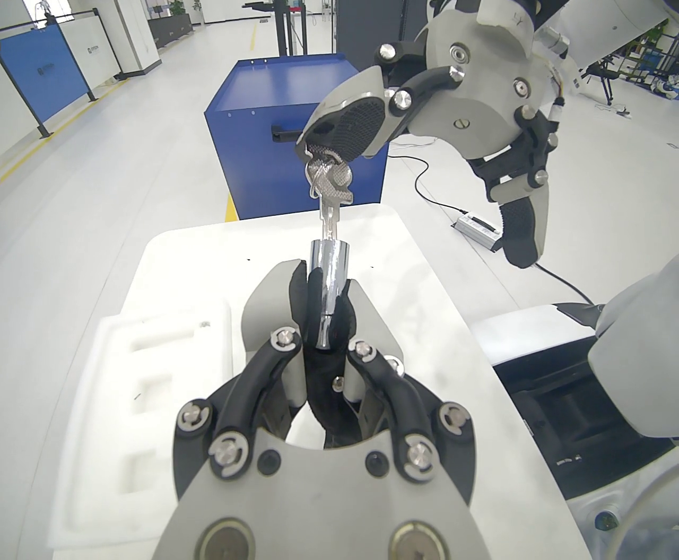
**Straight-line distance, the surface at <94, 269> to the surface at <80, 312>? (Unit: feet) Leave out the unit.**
1.0

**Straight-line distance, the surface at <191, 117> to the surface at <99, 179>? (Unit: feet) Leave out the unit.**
4.5

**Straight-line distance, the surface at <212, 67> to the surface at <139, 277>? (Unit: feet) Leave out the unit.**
19.1

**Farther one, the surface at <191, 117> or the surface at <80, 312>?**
surface at <191, 117>

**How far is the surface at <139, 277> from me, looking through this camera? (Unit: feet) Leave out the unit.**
1.7

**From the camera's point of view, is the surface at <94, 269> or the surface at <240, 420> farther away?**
surface at <94, 269>

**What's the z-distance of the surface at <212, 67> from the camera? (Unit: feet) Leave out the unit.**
14.5

